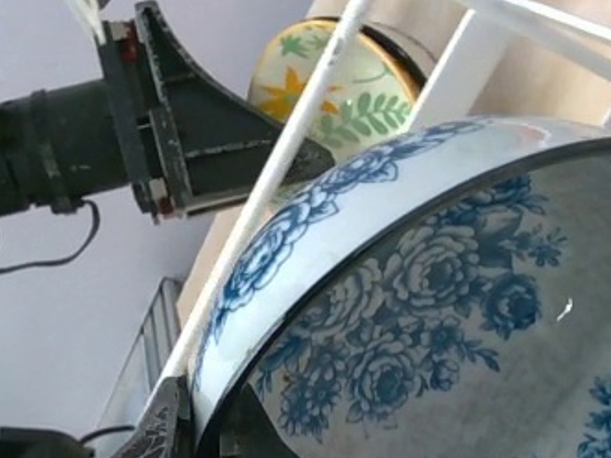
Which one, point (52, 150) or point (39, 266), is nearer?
point (52, 150)

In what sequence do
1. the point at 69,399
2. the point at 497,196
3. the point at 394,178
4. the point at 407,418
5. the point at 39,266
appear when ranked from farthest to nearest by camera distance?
the point at 69,399 > the point at 39,266 > the point at 407,418 > the point at 497,196 > the point at 394,178

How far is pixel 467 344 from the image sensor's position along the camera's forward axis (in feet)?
0.586

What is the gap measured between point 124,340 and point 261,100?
522 mm

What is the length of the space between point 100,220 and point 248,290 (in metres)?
0.656

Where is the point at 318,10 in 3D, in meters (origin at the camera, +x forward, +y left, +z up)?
(0.603, -0.009, 0.175)

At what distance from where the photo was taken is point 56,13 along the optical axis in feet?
2.077

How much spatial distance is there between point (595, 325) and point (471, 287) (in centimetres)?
3.1

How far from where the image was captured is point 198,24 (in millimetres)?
669

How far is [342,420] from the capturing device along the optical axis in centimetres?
16.9

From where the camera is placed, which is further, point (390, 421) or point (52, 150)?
point (52, 150)

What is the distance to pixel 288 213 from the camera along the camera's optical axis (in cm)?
12.5

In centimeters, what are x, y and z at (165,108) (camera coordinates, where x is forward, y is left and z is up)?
(34.2, 6.6, 5.7)

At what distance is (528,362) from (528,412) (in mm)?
13

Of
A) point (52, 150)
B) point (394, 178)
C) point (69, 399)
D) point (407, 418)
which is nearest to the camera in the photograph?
point (394, 178)

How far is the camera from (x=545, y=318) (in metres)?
0.176

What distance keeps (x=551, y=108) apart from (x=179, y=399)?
24.4cm

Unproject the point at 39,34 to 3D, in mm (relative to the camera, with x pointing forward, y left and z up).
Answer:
(637, 236, 173)

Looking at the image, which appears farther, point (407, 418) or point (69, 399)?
point (69, 399)

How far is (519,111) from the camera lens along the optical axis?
338mm

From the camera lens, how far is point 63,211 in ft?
1.193

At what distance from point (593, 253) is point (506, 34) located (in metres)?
0.061

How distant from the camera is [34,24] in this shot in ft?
2.074
